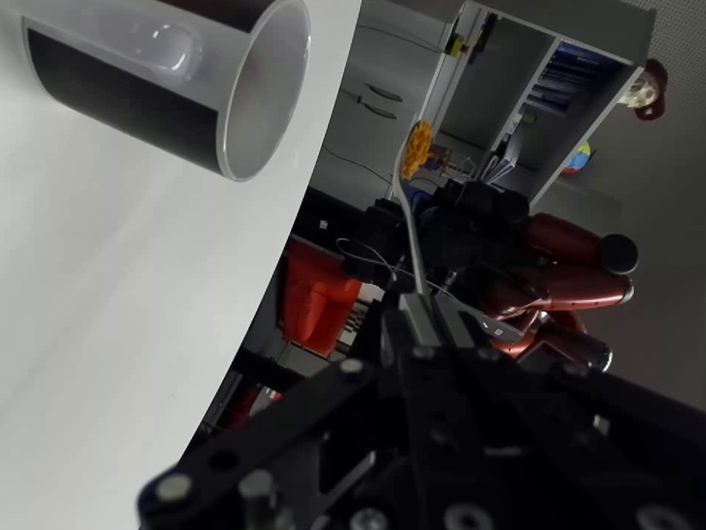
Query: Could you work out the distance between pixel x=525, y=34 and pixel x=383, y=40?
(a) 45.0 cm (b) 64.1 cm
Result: b
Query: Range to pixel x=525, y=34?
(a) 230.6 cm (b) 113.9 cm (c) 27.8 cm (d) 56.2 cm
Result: a
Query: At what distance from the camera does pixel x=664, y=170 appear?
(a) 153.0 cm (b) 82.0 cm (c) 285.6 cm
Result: c
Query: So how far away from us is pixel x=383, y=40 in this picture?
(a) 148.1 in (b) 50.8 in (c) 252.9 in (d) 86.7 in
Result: d
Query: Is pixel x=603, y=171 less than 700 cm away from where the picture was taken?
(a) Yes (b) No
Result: a
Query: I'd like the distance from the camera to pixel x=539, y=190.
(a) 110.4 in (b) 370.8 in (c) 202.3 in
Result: a
